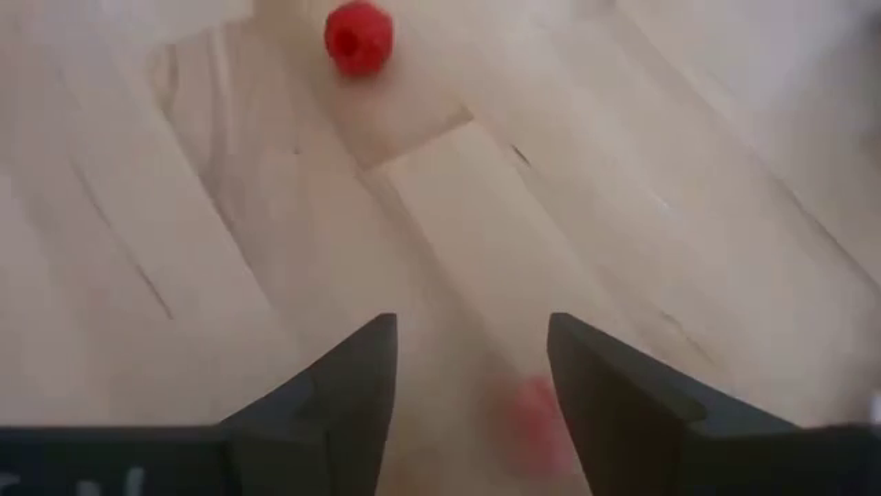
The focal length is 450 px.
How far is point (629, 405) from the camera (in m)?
0.07
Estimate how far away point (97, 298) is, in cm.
12.4
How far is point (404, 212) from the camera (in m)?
0.15
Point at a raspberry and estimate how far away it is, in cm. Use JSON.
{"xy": [357, 33], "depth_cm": 14.9}
